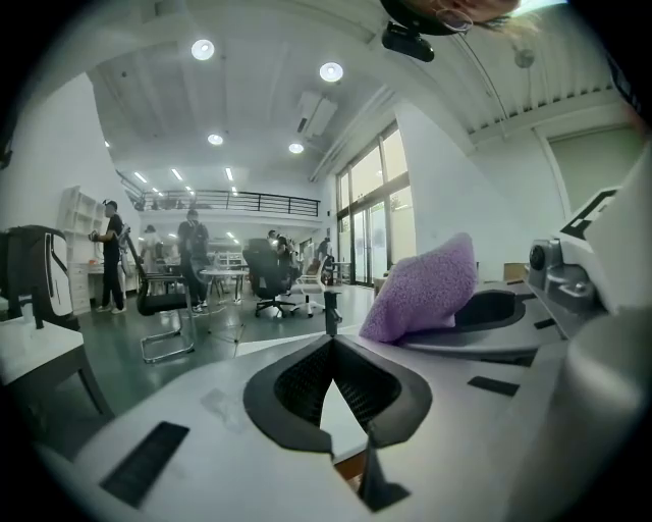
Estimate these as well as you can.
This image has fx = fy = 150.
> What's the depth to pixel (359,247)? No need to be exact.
It's roughly 452 centimeters from the lens.
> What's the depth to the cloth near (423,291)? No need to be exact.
It's roughly 8 centimeters from the lens.
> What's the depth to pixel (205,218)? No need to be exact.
It's roughly 425 centimeters from the lens.
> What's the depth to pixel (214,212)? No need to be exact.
It's roughly 440 centimeters from the lens.
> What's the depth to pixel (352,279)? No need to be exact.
It's roughly 470 centimeters from the lens.
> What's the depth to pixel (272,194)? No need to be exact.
It's roughly 526 centimeters from the lens.
